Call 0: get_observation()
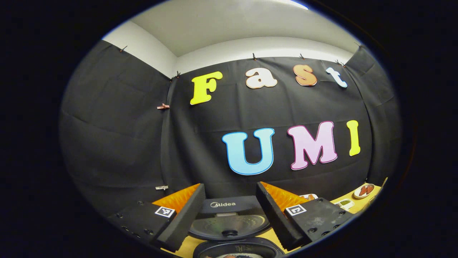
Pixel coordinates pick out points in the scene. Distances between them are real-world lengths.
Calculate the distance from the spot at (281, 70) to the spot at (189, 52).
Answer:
Around 1382 mm, point to point.
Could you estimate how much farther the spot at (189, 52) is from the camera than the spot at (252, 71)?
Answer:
Roughly 429 mm.
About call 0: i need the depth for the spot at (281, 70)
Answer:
Roughly 764 mm.
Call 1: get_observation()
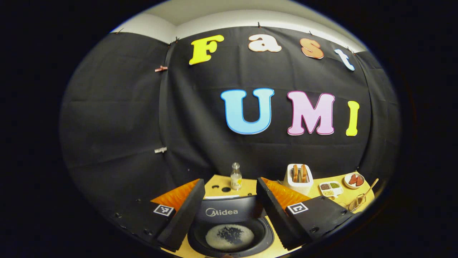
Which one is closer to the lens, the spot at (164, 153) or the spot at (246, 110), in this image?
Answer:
The spot at (246, 110) is the nearer one.
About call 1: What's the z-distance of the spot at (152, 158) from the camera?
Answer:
The depth is 679 mm.
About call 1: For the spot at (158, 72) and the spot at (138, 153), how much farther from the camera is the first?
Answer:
Approximately 114 mm.
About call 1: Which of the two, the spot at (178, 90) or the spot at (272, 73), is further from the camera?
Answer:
the spot at (178, 90)
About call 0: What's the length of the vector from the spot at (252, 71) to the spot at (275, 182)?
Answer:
My estimate is 945 mm.
